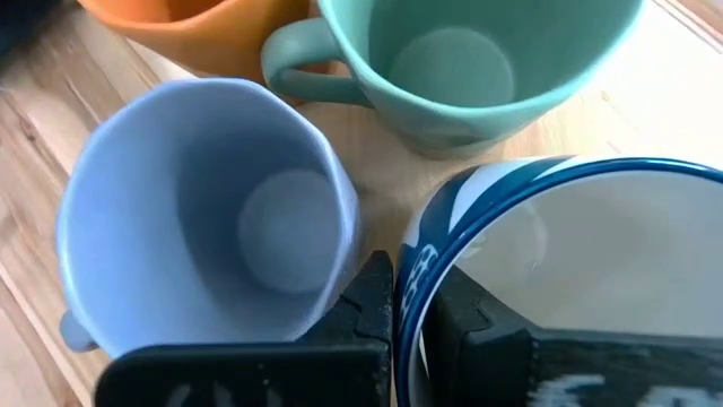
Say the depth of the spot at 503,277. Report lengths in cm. Approximately 12.1 centimeters.
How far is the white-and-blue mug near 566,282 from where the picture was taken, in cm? Depth: 11.8 centimeters.
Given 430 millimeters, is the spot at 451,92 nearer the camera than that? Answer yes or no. Yes.
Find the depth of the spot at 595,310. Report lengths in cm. I'd estimate 11.7 centimeters.
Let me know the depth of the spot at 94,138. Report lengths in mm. The camera is 107 millimeters from the spot at 94,138.
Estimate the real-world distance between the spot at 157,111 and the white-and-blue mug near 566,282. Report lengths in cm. About 14.0 centimeters.
